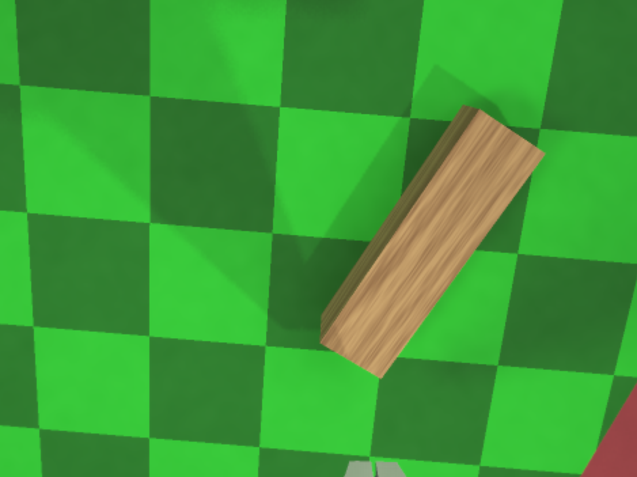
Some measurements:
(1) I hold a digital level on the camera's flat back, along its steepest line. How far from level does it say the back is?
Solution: 15°
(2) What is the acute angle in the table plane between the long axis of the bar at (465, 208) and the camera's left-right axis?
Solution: 58°
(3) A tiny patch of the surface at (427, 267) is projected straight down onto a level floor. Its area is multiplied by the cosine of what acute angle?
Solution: 0°
